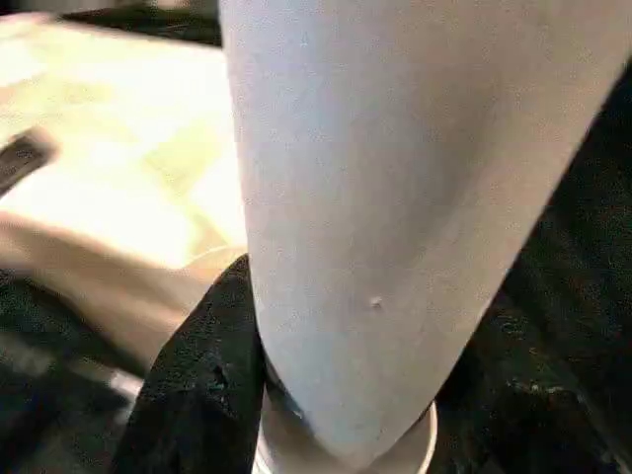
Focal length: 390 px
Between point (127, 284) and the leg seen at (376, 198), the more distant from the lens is point (127, 284).
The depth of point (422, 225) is 51 millimetres.
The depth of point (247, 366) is 72 millimetres.
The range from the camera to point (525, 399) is 63 millimetres.
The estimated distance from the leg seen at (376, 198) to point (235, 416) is 46 millimetres.
